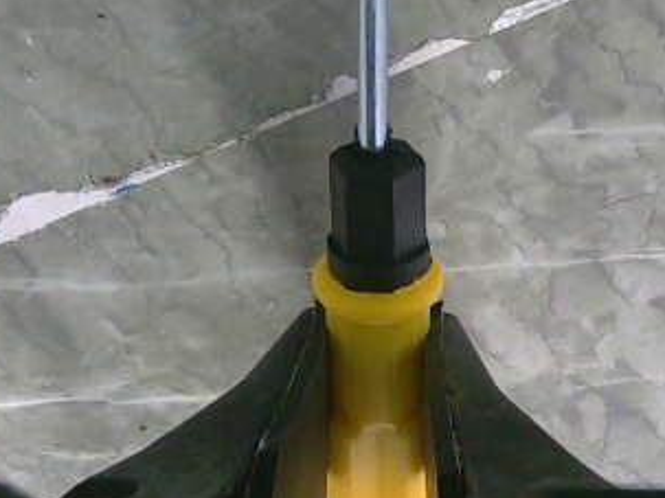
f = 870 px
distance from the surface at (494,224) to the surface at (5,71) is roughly 8.5 centimeters
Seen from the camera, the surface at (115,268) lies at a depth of 15.5 centimeters.
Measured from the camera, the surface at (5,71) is 13.2 centimeters away.
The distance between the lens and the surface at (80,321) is 16.1 centimeters.
